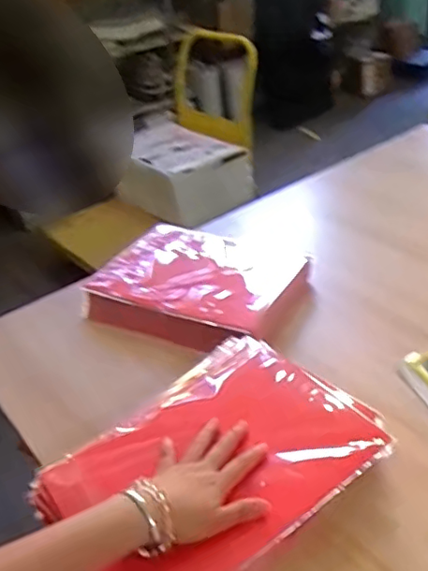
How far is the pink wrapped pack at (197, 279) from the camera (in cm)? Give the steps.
Edges: (95, 271), (291, 310)
Real span ≈ 31.5 cm
Apparent span = √((291 − 95)² + (310 − 271)²) = 200 px
Focal length ≈ 570 px
Distance = focal length × real span ÷ apparent span = 570 × 31.5 ÷ 200 = 89.8 cm
